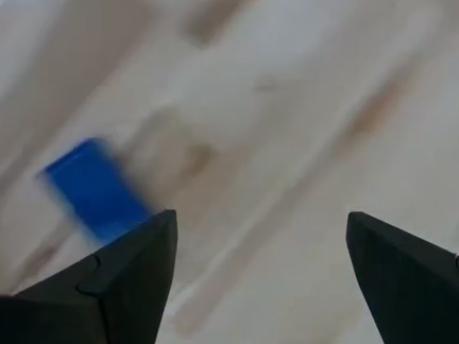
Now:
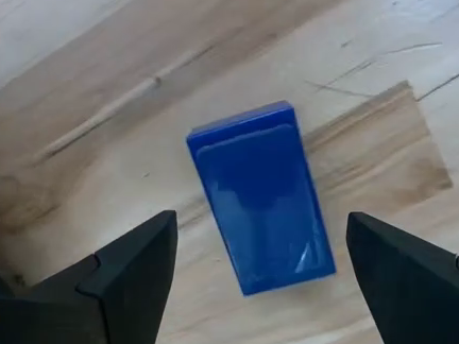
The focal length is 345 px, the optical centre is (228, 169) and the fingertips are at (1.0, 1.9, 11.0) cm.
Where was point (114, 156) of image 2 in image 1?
[4, 206]
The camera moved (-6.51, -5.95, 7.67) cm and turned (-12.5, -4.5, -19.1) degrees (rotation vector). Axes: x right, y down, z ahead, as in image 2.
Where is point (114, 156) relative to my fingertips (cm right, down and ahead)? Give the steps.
Match in image 1: (4, 206)
Lens distortion: small
Without the rotation = (4, 206) rotated by (12.5, 4.5, 19.1) degrees = (48, 62)
Shift in y = 62 - 156 = -94 px
Pixels from centre = 62 - 169 = -107 px
Depth = (focal length × move down - pixels from centre × move ahead) / shift = (345 × (-5.95) - (-107) × 7.67) / (-94) = (-2052.75 - (-820.69)) / (-94) = -1232.06 / (-94) = 13.1 cm
Right of the camera = (x - centre x) × depth / focal length = (114 - 228) × 13.1 / 345 = -4.3 cm
Down from the camera = (y - centre y) × depth / focal length = (156 - 169) × 13.1 / 345 = -0.5 cm
From the fingertips = (right, down, depth) - fingertips = (-4.3, -0.5, 13.1) - (1.0, 1.9, 11.0) = (-5.3, -2.4, 2.1) cm
If I closed now, would that point be between the fingertips? no
